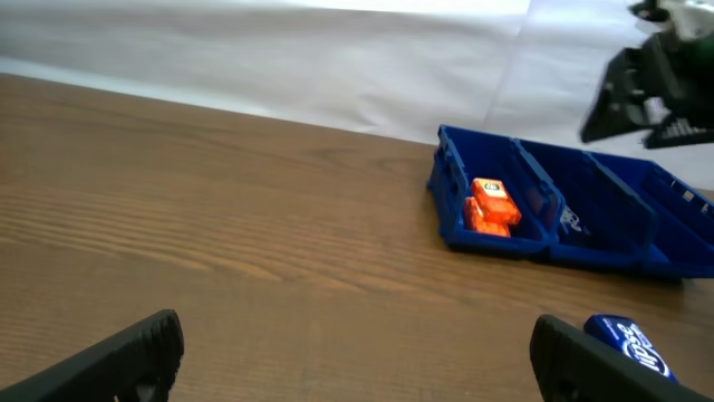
Question: remaining end effector advance to the blue three-part tray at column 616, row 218 (cm)?
Answer: 29.7 centimetres

Question: The blue three-part tray: left or right of the hand?
Answer: Right

